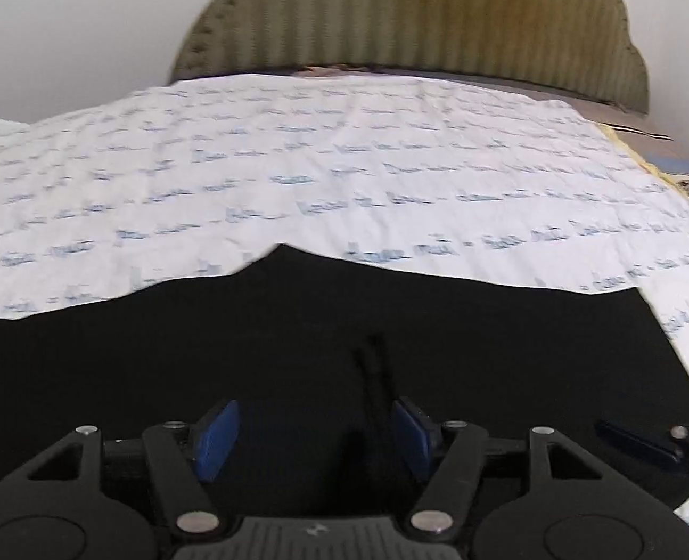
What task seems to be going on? The gripper seems to be about to handle or fold the black cloth lying on the bed.
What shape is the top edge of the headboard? Gently curved, like an arch
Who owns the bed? Can't tell from the photo
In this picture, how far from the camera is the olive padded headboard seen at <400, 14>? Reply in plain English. Estimated at 36.9 in.
